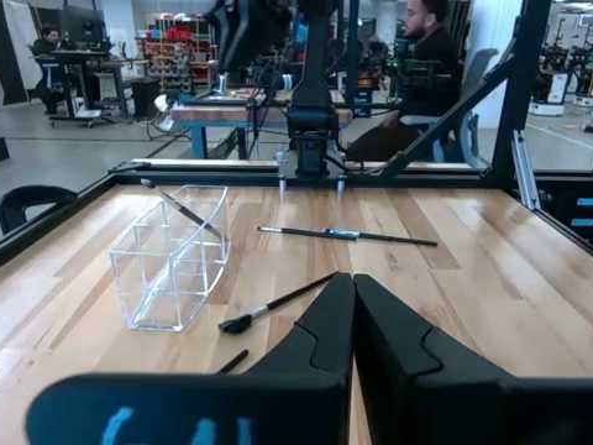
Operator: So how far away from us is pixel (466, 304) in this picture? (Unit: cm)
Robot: Its depth is about 39.7 centimetres.
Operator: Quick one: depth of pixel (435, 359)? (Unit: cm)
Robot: About 6.1 centimetres.
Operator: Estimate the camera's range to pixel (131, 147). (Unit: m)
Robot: 4.026 metres, roughly.
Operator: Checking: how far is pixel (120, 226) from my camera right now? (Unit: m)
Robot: I'd estimate 0.584 metres.
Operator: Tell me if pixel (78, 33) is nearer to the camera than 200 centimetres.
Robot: no
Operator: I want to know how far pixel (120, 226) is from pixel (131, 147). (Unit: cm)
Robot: The distance is about 377.4 centimetres.
